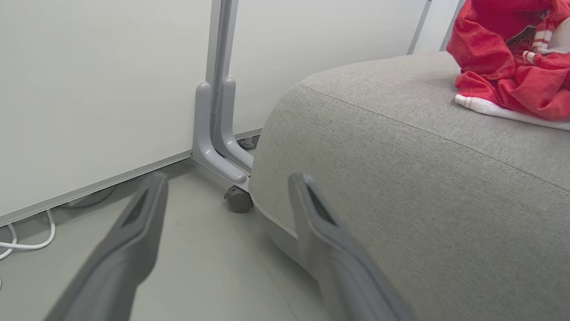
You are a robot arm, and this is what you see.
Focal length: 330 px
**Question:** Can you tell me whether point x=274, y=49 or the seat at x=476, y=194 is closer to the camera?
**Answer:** That would be the seat at x=476, y=194.

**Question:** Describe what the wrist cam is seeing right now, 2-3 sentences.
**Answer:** The gripper's two dark grey fingers are open in front of a large rounded grey fabric seat, with a bunched-up red and white cloth item on top. Behind it are white panels on a grey frame with a caster wheel. The floor is plain grey, and a white cable lies on it at the left.

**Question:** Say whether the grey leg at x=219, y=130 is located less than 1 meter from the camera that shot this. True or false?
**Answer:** true

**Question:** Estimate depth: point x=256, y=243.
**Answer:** Estimated at 0.640 meters.

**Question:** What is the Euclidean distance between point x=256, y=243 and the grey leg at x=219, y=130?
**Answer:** 0.300 meters

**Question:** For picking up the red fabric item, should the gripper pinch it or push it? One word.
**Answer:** Pinch

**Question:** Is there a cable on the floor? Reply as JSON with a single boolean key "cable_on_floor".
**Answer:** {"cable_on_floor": true}

